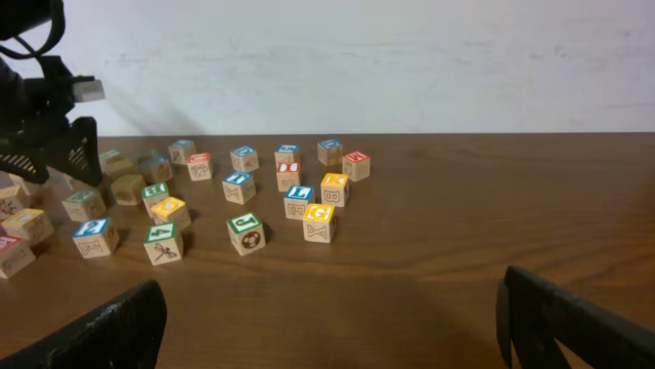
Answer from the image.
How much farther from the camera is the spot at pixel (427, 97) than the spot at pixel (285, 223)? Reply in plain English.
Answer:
In this image, the spot at pixel (427, 97) is behind the spot at pixel (285, 223) by roughly 0.179 m.
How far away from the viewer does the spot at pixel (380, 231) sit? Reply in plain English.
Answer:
Relative to the camera, the spot at pixel (380, 231) sits at a depth of 0.376 m.
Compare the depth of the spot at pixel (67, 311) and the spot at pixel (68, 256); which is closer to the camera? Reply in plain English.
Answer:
Checking the spot at pixel (67, 311) against the spot at pixel (68, 256), the one with less depth is the spot at pixel (67, 311).
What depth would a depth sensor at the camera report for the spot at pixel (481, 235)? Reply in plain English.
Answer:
The photo places the spot at pixel (481, 235) at a depth of 0.361 m.
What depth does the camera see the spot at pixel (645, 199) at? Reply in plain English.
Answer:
From the viewpoint of this photo, the spot at pixel (645, 199) is 0.405 m away.
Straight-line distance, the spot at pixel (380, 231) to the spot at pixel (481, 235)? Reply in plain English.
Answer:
distance from the spot at pixel (380, 231) to the spot at pixel (481, 235) is roughly 0.109 m
